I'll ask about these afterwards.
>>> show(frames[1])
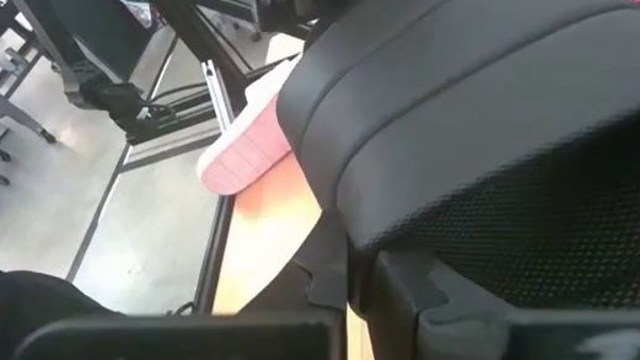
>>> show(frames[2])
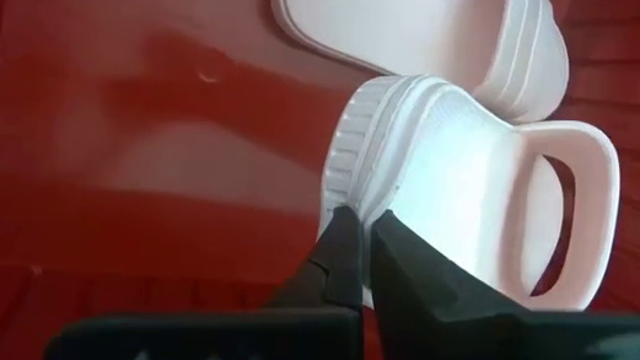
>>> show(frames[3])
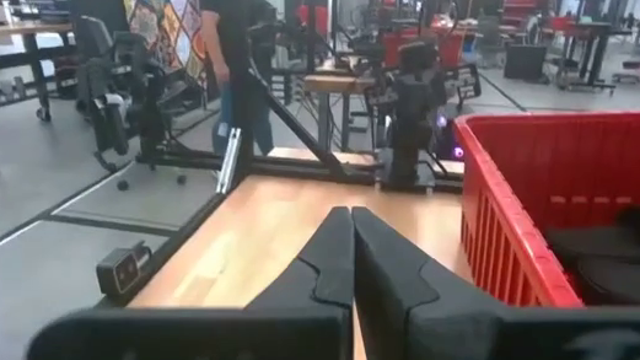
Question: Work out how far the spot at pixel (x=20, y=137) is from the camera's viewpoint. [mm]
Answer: 3787 mm from the camera.

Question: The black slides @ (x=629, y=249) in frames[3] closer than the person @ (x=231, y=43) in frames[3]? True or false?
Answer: True

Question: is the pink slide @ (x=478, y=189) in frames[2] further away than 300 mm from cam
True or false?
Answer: False

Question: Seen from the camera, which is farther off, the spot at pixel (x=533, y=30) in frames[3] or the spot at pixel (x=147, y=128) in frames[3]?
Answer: The spot at pixel (x=533, y=30) in frames[3].

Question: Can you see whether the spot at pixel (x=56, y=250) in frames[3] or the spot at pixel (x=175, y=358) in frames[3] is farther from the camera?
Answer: The spot at pixel (x=56, y=250) in frames[3], I'd say.

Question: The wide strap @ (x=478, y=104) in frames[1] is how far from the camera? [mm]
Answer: Around 84 mm.

